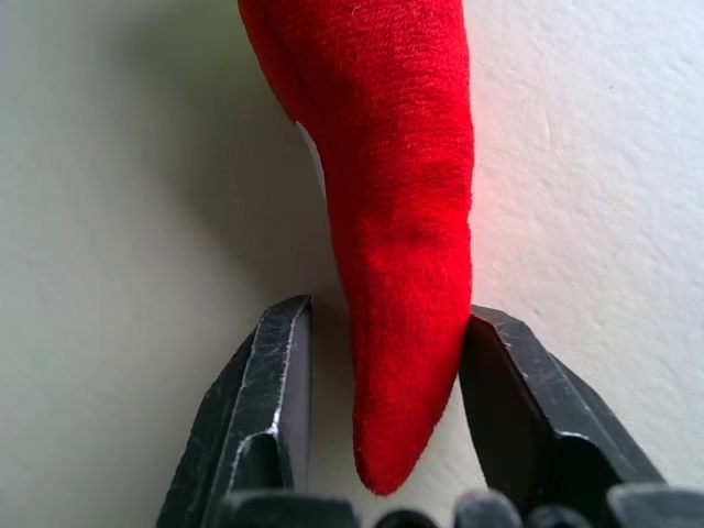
What's the depth to the point at (565, 107)? Tell me briefly.
Answer: The camera is 0.110 m from the point at (565, 107).
Range to the point at (274, 85)? Tell me briefly.
Answer: About 0.098 m.
Tell me the distance from the viewpoint to the point at (123, 197). Tell me briefly.
Answer: Estimated at 0.117 m.
